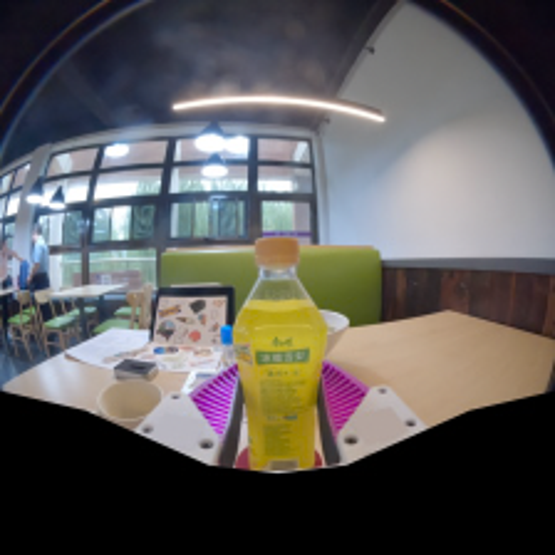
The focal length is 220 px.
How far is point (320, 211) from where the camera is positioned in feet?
9.60

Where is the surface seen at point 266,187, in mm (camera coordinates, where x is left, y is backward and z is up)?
(184, -2988, 1308)

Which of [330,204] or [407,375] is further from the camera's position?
[330,204]

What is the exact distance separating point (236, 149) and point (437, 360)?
3428 mm

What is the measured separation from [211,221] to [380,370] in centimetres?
293.5

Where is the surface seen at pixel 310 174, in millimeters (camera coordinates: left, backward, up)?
(-495, -3067, 1570)

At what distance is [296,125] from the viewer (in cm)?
267.1

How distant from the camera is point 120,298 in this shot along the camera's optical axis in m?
2.53

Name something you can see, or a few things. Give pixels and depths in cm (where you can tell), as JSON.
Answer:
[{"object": "yellow drink bottle", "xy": [281, 348], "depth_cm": 9.8}, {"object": "small yellowish cup", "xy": [132, 397], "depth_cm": 17.6}, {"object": "white bowl-like vessel", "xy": [333, 325]}, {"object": "menu stand", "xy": [189, 320], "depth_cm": 55.0}, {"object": "light wooden table", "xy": [447, 360], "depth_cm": 32.5}, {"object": "white paper", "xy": [110, 350], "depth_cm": 39.6}]

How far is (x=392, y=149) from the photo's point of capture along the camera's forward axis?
1.23 m

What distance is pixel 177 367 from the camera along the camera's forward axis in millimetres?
377

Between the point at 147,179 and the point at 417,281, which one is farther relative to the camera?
the point at 147,179

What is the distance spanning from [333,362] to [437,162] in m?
1.23

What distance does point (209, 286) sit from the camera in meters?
0.61

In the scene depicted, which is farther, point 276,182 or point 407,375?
point 276,182

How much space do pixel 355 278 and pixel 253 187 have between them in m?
2.32

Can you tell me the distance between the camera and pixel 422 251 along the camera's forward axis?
1.10m

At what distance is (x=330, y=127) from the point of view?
2.27m
